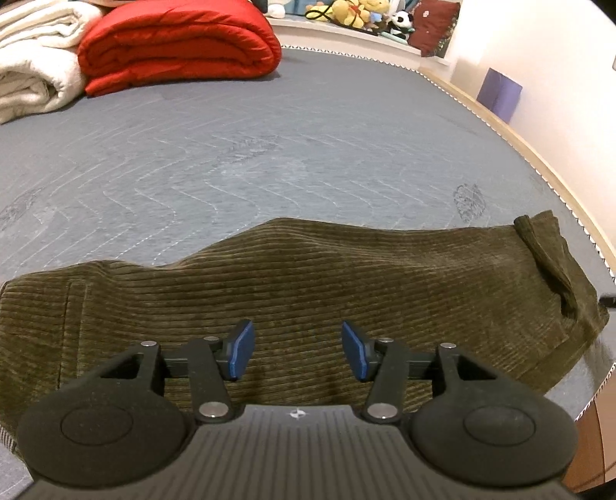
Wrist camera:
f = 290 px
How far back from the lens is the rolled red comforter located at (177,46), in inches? I'd say 22 inches.
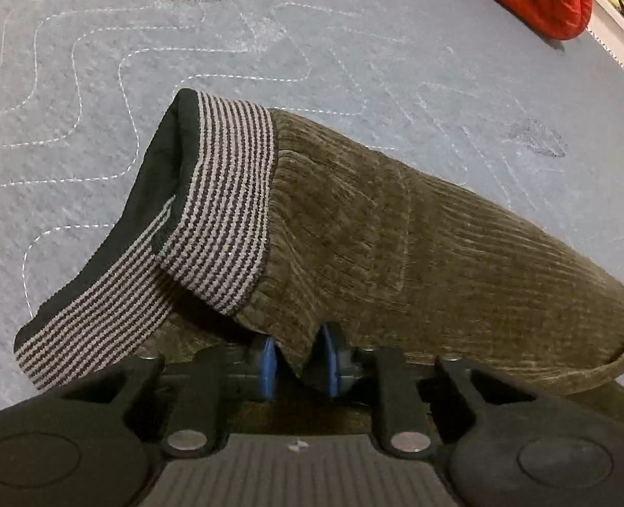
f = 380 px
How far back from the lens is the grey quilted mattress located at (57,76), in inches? I'd say 9 inches.
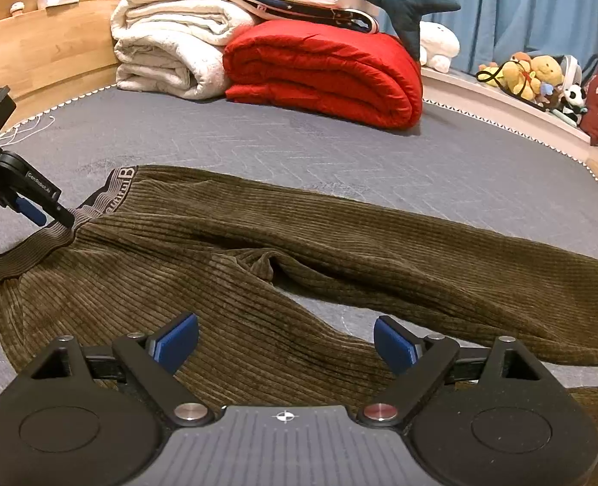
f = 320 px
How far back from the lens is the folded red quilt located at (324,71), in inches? I'd say 31 inches.
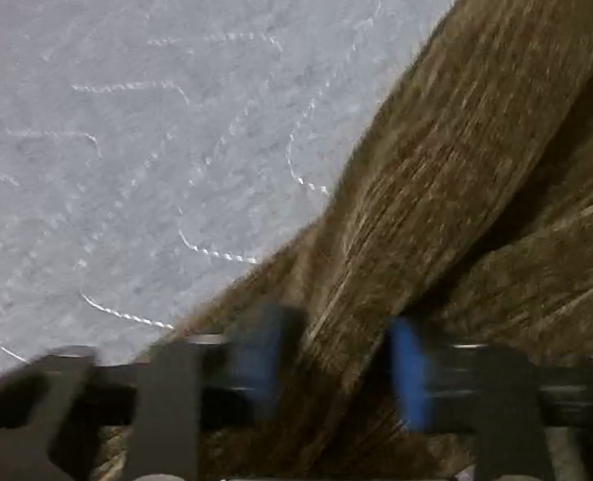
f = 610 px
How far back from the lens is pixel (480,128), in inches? I'd say 6 inches.
